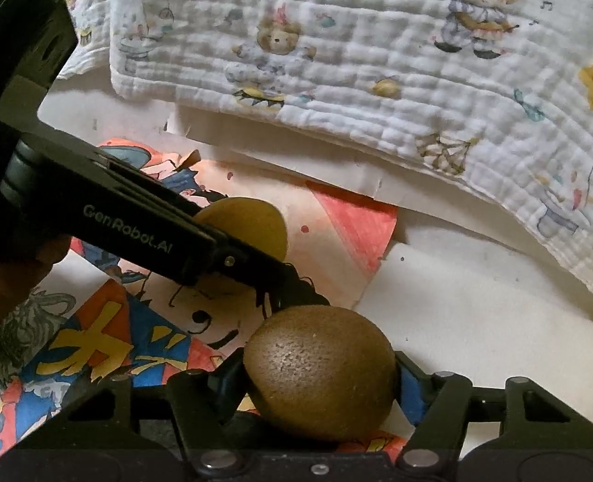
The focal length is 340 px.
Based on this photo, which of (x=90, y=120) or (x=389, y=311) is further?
(x=90, y=120)

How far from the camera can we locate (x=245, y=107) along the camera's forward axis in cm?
22.2

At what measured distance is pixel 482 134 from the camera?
164 millimetres

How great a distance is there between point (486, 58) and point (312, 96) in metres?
0.108

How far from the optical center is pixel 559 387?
145 mm

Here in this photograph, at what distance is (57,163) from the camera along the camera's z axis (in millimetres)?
84

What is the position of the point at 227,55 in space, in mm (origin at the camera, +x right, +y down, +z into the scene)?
(-48, -127, 208)

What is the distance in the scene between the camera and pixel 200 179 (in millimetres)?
306

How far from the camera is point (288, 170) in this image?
0.912 ft

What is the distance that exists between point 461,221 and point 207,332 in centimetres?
17.6

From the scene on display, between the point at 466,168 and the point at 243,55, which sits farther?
the point at 243,55

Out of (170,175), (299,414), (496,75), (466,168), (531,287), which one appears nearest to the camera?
(299,414)

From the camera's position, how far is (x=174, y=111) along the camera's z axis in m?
0.281

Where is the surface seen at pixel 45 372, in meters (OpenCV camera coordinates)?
(-0.139, 0.066, 0.141)

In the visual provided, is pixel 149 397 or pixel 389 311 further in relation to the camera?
pixel 389 311

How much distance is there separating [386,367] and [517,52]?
167 mm

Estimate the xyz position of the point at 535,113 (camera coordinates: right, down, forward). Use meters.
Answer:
(0.123, -0.071, 0.141)

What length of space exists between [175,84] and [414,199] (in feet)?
0.610

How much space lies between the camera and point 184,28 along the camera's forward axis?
19.9 cm

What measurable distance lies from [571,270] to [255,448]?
203 mm

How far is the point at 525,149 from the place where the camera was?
152 mm

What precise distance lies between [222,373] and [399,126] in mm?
162

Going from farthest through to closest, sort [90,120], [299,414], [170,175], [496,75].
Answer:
1. [90,120]
2. [170,175]
3. [496,75]
4. [299,414]
